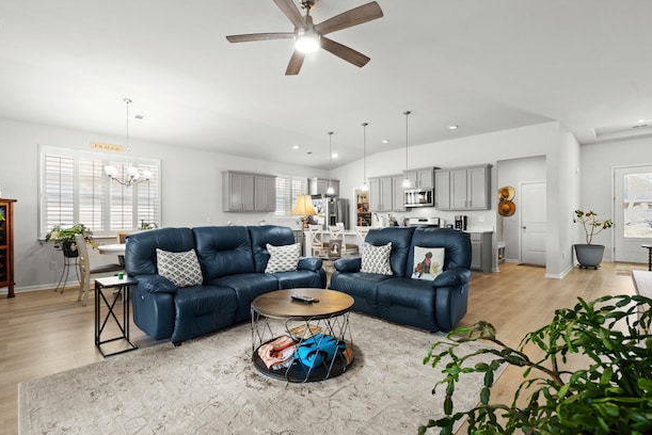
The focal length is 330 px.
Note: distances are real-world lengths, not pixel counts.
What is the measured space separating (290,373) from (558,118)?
628cm

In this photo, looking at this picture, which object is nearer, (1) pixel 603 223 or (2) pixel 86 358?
(2) pixel 86 358

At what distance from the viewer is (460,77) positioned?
435 cm

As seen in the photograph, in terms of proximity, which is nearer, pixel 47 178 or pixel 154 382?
pixel 154 382

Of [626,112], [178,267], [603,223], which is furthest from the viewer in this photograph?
[603,223]

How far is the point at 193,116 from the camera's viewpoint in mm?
5790

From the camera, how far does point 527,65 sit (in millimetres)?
4004

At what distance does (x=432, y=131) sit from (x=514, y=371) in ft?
17.3

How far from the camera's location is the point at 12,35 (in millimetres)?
3260

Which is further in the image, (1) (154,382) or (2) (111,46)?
(2) (111,46)

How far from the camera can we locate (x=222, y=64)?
12.8 ft

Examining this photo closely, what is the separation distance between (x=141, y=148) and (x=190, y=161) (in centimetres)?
100

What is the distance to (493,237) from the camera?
6856 mm

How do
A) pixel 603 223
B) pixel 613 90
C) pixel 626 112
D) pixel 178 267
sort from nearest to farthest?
pixel 178 267
pixel 613 90
pixel 626 112
pixel 603 223

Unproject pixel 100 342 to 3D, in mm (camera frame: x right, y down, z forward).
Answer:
(-2109, 1174, 3078)

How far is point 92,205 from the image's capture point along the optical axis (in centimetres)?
594

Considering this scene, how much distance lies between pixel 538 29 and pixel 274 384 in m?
4.00

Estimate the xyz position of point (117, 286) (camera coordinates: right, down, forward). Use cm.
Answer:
(-192, 63, 303)

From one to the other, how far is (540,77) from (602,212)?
576 cm

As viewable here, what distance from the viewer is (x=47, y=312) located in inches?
160

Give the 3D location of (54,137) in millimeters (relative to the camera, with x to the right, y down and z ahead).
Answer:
(-4548, -1350, 5510)

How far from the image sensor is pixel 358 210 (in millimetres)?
9437

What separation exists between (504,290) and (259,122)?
5.09 meters
